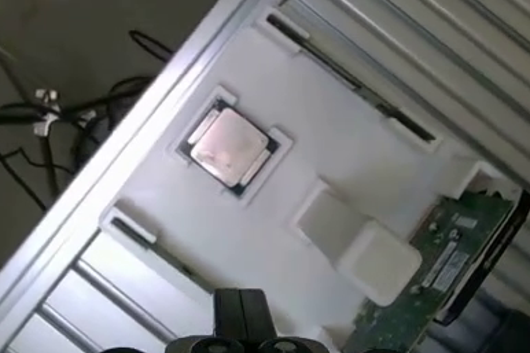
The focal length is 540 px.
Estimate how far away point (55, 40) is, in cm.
126.2
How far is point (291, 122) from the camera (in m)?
0.371
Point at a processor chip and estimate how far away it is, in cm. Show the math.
Location: (225, 143)
Opposite edges: (200, 124), (258, 169)
Size in the image = sqrt((258 - 200)**2 + (169 - 124)**2) = 73 px
Physical size ~ 4.9 cm
Depth = focal length * physical size / size in the image = 540 * 4.9 / 73 = 36.2 cm
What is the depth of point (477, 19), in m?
0.383
